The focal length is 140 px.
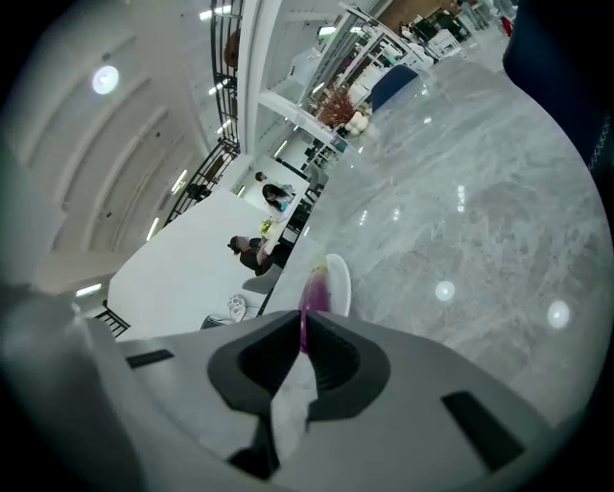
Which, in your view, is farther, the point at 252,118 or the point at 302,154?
the point at 302,154

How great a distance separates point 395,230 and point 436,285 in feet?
0.323

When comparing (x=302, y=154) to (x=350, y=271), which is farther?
(x=302, y=154)

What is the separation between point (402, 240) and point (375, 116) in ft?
2.430

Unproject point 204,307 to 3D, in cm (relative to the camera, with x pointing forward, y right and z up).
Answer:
(255.8, -214.2, -135.6)

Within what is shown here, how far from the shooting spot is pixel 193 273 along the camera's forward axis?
2.562m

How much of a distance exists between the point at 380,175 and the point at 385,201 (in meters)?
0.095

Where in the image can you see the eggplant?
[314, 287]

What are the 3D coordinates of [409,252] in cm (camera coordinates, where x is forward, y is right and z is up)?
(15.3, 12.3, -1.1)

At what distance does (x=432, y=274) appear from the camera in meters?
0.117

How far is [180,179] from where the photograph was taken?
16.641ft

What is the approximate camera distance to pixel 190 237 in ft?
8.519

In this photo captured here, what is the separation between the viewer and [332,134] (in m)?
2.397

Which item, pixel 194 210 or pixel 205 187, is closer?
pixel 194 210

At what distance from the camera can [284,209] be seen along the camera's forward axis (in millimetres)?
1574

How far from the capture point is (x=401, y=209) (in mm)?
193

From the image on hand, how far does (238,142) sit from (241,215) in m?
3.360

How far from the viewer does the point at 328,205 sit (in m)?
0.498
